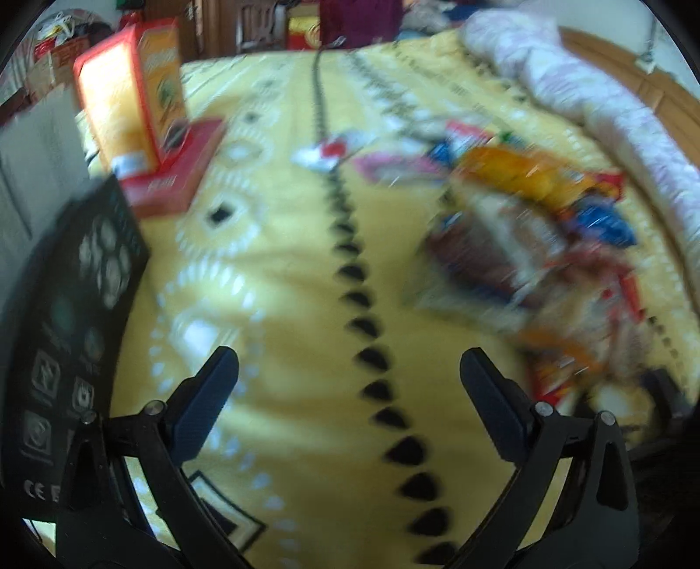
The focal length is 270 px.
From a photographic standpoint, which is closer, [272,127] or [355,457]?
[355,457]

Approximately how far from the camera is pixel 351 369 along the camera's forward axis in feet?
0.403

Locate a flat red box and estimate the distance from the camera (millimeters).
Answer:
(175,175), 187 millimeters

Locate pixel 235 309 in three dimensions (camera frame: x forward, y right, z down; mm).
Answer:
(137, -60, 16)

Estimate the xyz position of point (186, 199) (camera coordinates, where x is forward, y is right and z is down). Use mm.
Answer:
(181, -126, -64)

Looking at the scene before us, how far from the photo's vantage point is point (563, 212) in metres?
0.153

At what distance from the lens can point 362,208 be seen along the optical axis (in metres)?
0.196

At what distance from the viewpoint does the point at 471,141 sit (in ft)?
0.770

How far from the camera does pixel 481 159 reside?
0.639 feet

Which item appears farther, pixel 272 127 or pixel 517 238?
pixel 272 127

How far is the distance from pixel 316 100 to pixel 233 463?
43.6 cm

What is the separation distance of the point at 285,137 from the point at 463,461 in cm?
31.4

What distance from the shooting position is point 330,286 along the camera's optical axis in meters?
0.151

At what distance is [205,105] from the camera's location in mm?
322

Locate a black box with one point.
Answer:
(74, 333)

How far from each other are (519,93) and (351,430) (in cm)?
91.0

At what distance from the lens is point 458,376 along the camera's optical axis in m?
0.123

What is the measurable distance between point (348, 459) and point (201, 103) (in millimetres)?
497

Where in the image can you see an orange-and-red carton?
(131, 96)

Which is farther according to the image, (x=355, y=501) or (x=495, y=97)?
(x=495, y=97)
